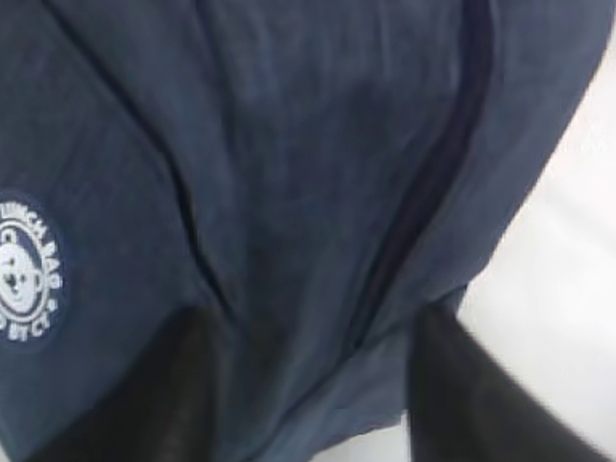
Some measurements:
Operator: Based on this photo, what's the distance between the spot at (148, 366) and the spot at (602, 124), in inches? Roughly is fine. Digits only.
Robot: 12
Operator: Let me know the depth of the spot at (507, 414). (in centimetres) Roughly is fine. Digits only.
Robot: 9
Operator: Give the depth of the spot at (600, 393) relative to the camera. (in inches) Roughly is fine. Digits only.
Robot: 11
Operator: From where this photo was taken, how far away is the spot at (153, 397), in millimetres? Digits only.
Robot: 91
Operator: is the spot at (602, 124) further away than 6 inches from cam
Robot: Yes.
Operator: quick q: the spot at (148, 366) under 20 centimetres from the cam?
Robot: Yes.
